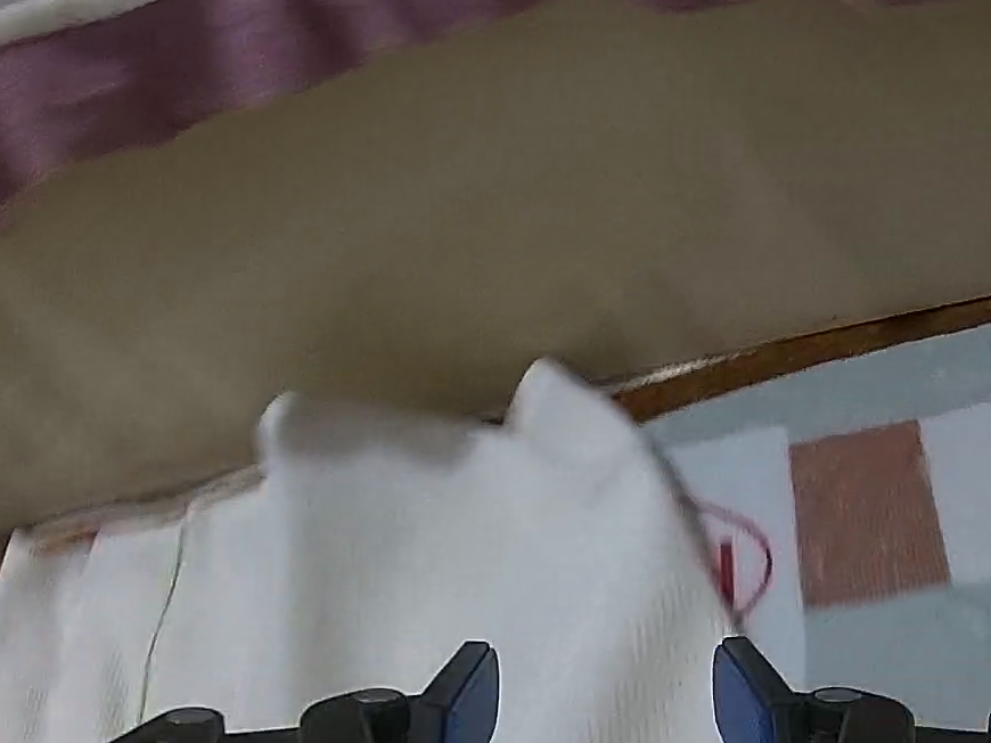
### Should a gripper that must stay clear of the purple ruffle avoid moving left from the brown strip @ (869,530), as seen by the camera?
yes

### If the image is revealed gradually from the bottom up, which of the purple ruffle or the brown strip appears first?
the brown strip

### Which is nearer to bumping into the bottom border of the picture: the brown strip or the purple ruffle?
the brown strip

### Would moving the purple ruffle leftward in the camera view bring it horizontally closer to the brown strip?
no

